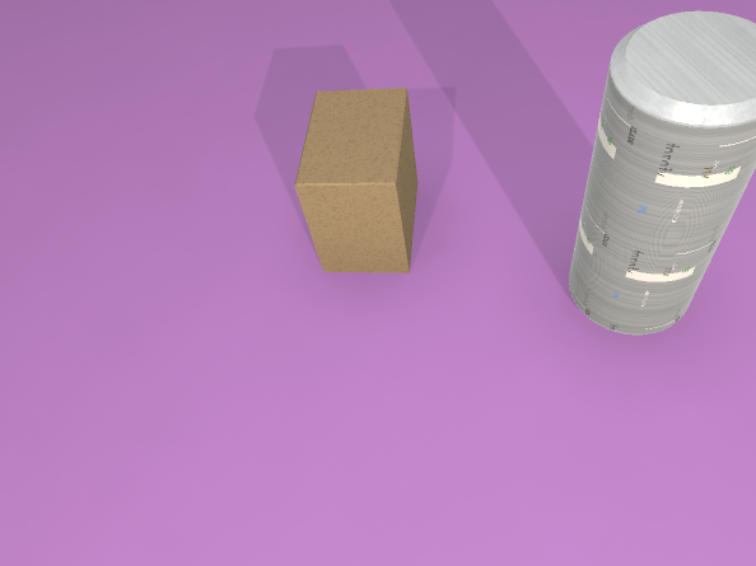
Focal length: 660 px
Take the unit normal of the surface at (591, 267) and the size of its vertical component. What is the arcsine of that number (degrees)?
0

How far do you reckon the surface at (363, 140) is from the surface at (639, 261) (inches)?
5

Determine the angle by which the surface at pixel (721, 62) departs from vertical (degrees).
90

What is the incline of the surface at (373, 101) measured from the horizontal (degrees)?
0

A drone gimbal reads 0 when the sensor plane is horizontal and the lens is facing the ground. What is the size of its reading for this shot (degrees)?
34

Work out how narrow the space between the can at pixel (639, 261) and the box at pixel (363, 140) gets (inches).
3

